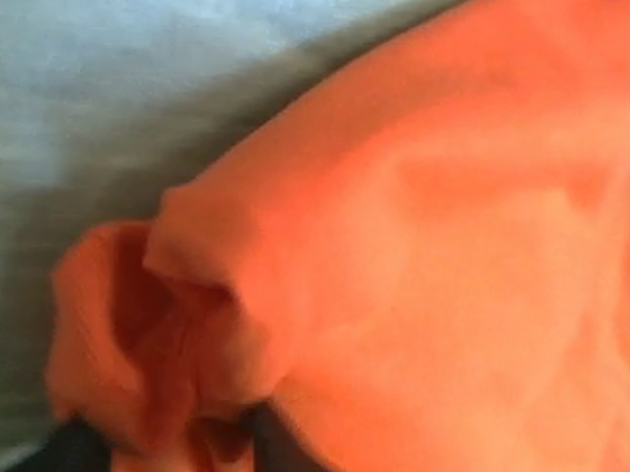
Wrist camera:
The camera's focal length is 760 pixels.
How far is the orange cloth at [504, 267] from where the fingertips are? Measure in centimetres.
8.7
